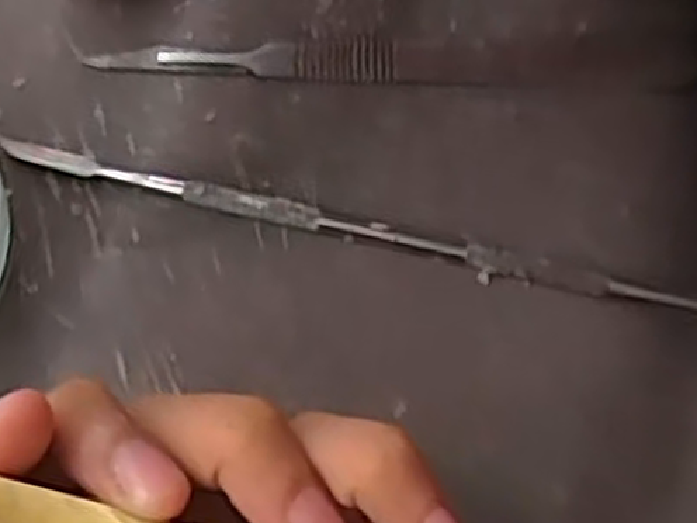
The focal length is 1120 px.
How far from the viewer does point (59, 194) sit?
24.8 cm

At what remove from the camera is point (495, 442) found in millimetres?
231

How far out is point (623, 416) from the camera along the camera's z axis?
0.774 feet

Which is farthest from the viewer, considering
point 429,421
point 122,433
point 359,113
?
point 359,113

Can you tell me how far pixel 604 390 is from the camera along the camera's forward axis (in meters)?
0.236

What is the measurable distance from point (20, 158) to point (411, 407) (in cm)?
10.4

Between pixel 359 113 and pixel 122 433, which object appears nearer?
pixel 122 433

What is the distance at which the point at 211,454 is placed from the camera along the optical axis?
0.561ft

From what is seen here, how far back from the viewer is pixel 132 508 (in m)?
0.165

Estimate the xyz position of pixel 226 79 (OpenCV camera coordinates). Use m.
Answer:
(-0.028, -0.042, 0.260)

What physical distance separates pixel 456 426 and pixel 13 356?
94 mm

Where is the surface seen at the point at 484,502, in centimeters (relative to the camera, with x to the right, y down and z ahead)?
(2.7, 4.8, 22.7)

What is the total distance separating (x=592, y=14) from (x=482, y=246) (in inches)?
2.63

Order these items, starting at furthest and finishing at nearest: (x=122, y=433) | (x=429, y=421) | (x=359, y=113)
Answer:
(x=359, y=113), (x=429, y=421), (x=122, y=433)

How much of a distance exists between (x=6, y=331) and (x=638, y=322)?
0.134 metres

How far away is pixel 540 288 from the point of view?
24.1 cm

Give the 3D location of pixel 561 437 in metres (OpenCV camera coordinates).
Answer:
(0.043, 0.036, 0.231)

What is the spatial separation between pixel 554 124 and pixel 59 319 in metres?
0.118

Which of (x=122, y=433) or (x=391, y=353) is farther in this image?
(x=391, y=353)

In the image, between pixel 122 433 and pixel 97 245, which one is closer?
pixel 122 433

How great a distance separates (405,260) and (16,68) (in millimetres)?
102

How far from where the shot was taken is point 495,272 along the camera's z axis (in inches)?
9.52

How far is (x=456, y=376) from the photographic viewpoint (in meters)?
0.236
